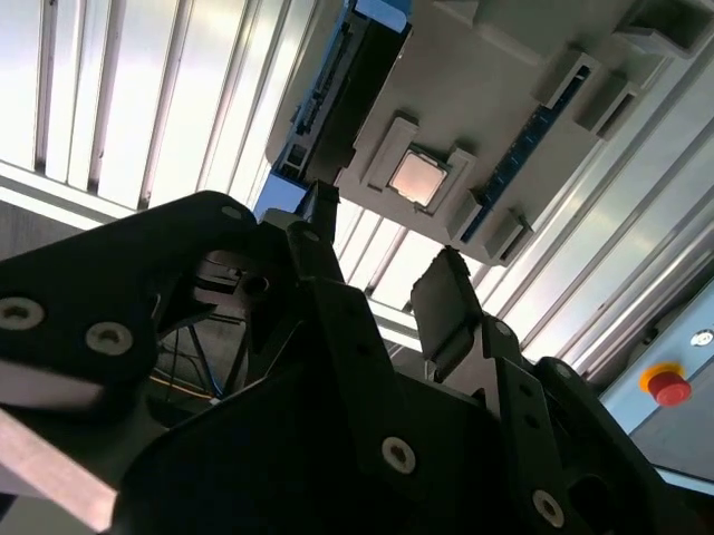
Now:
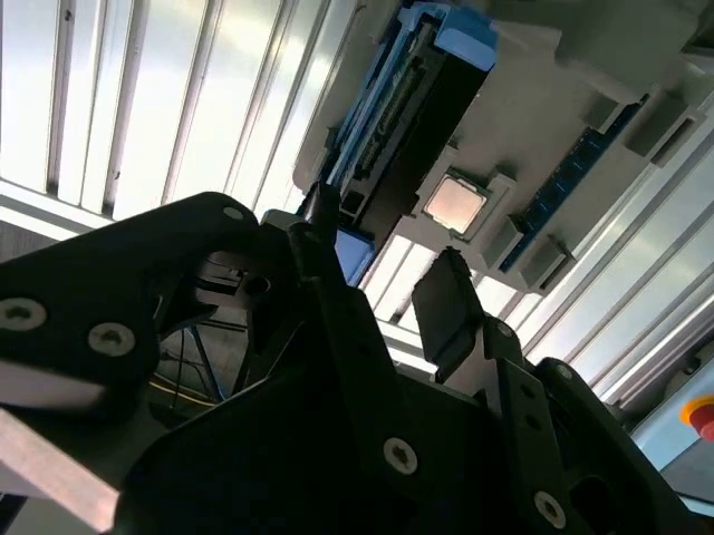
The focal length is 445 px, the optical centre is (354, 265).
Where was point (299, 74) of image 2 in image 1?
[269, 55]
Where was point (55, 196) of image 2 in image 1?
[43, 174]
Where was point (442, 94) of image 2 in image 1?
[366, 55]
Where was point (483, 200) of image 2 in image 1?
[444, 174]
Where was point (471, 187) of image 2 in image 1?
[432, 162]
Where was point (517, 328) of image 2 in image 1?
[484, 301]
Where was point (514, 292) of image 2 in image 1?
[480, 265]
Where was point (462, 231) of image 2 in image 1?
[425, 204]
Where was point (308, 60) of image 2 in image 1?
[277, 42]
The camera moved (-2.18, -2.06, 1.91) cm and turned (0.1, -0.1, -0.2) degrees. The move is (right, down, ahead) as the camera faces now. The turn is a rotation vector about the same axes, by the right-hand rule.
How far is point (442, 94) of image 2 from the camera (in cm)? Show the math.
Match in image 1: (366, 55)
Lens distortion: small
Without the rotation = (366, 55) rotated by (-0.1, 0.1, 0.2) degrees = (367, 56)
Parallax in x = 367 − 442 = -75 px
Pixels from centre = 367 − 354 = 13 px
Depth = (focal length × move right − pixels from centre × move ahead) ÷ parallax = (445 × (-2.18) − 13 × 1.91) ÷ (-75) = (-970.1 − 24.83) ÷ (-75) = -994.93 ÷ (-75) = 13.3 cm
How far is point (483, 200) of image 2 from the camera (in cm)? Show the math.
Match in image 1: (444, 174)
Lens distortion: small
Without the rotation = (444, 174) rotated by (-0.1, 0.1, 0.2) degrees = (445, 175)
Parallax in x = 445 − 483 = -38 px
Pixels from centre = 445 − 354 = 91 px
Depth = (focal length × move right − pixels from centre × move ahead) ÷ parallax = (445 × (-2.18) − 91 × 1.91) ÷ (-38) = (-970.1 − 173.81) ÷ (-38) = -1143.91 ÷ (-38) = 30.1 cm
